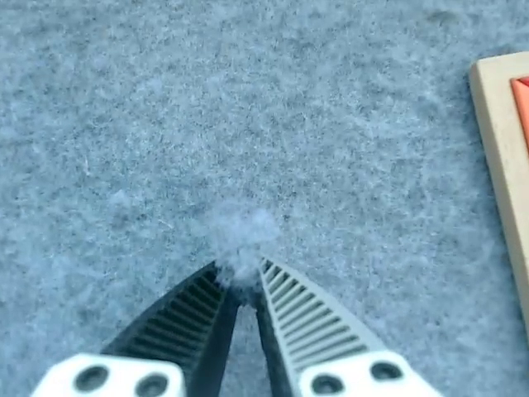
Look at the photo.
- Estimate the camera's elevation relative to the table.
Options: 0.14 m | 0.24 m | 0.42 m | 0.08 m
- 0.14 m
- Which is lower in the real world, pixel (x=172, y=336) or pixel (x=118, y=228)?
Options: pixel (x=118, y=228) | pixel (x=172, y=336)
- pixel (x=118, y=228)
